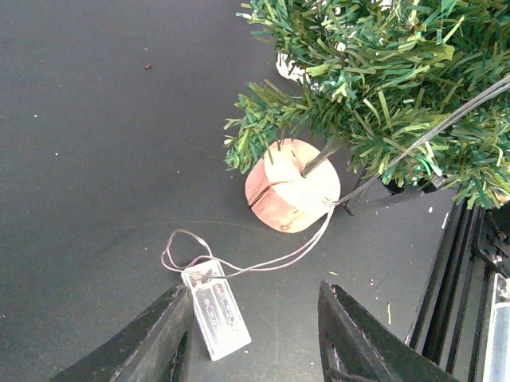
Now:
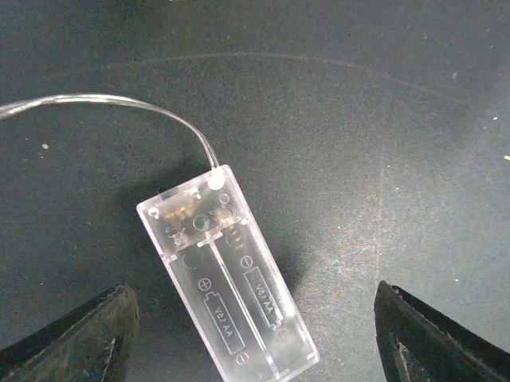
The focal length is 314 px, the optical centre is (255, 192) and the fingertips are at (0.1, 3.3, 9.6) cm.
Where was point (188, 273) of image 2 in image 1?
[201, 296]
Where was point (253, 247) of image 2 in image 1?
[226, 289]
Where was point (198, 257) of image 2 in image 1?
[205, 291]
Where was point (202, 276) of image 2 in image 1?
[206, 298]
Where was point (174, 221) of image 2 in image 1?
[197, 277]
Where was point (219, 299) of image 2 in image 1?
[212, 308]
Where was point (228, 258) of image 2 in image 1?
[216, 293]
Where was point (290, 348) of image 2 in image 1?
[239, 333]
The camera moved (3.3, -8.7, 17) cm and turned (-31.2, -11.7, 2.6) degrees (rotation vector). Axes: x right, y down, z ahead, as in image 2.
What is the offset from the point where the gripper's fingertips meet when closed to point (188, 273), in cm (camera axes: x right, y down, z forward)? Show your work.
Same point in image 1: (201, 296)
Lens distortion: small
Corrected for the turn = (201, 296) rotated by (31.2, 11.7, -2.6) degrees = (268, 120)
Parallax in y = 120 - 273 = -153 px
Pixels from centre = 120 - 192 = -72 px
Depth = (focal length * move down - pixels from centre * move ahead) / parallax = (314 * (-8.7) - (-72) * 17) / (-153) = (-2731.8 - (-1224)) / (-153) = -1507.8 / (-153) = 9.9 cm
Right of the camera = (x - centre x) * depth / focal length = (188 - 255) * 9.9 / 314 = -2.1 cm
Down from the camera = (y - centre y) * depth / focal length = (273 - 192) * 9.9 / 314 = 2.6 cm
Offset = (right, down, depth) - fingertips = (-2.1, 2.6, 9.9) - (0.1, 3.3, 9.6) = (-2.2, -0.7, 0.3) cm
Would closing now pinch that exact spot? maybe
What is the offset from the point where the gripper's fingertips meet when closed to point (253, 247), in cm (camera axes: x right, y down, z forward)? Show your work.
Same point in image 1: (226, 289)
Lens distortion: small
Corrected for the turn = (226, 289) rotated by (31.2, 11.7, -2.6) degrees = (292, 113)
Parallax in y = 113 - 247 = -134 px
Pixels from centre = 113 - 192 = -79 px
Depth = (focal length * move down - pixels from centre * move ahead) / parallax = (314 * (-8.7) - (-79) * 17) / (-134) = (-2731.8 - (-1343)) / (-134) = -1388.8 / (-134) = 10.4 cm
Right of the camera = (x - centre x) * depth / focal length = (253 - 255) * 10.4 / 314 = -0.1 cm
Down from the camera = (y - centre y) * depth / focal length = (247 - 192) * 10.4 / 314 = 1.8 cm
Offset = (right, down, depth) - fingertips = (-0.1, 1.8, 10.4) - (0.1, 3.3, 9.6) = (-0.2, -1.5, 0.8) cm
Would closing now pinch that exact spot? maybe
